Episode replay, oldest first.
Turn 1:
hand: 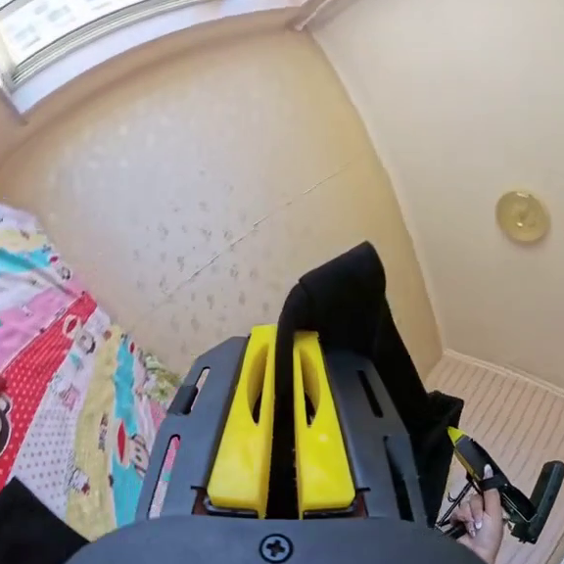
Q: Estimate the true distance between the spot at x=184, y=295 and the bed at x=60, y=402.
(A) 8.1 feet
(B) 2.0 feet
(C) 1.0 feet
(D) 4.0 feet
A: D
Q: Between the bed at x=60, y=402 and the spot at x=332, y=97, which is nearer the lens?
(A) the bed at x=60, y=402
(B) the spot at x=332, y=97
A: A
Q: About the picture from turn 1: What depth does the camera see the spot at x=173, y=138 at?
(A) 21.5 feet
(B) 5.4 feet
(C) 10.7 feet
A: B
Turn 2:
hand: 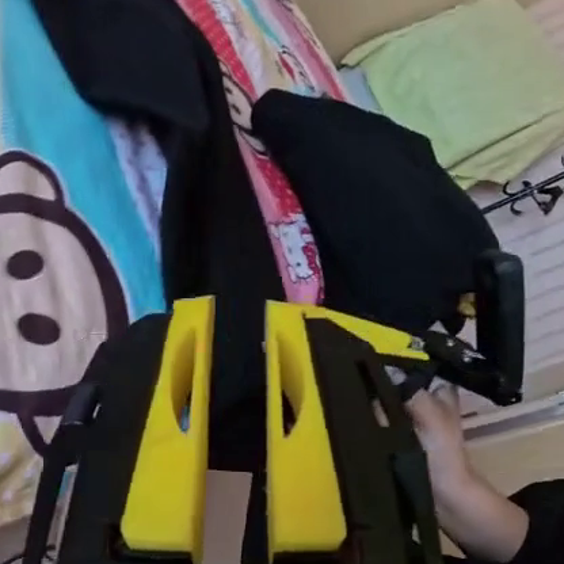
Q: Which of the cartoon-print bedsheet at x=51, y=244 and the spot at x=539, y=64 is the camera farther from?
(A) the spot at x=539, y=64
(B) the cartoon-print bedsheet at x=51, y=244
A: A
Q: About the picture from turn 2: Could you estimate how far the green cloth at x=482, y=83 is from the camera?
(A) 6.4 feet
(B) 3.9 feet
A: A
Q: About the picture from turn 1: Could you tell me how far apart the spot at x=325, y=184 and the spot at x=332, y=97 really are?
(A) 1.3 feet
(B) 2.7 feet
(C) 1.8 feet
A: B
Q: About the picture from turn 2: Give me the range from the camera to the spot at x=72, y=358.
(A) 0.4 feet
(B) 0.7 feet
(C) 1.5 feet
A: B
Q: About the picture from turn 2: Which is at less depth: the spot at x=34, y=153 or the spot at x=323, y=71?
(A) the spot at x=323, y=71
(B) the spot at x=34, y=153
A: B
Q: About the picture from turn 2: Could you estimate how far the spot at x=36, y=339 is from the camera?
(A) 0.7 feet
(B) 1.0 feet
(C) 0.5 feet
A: A
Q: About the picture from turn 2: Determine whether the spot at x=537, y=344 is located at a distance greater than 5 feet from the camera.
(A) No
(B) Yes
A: B
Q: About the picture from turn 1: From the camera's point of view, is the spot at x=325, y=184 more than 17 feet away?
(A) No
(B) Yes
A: A
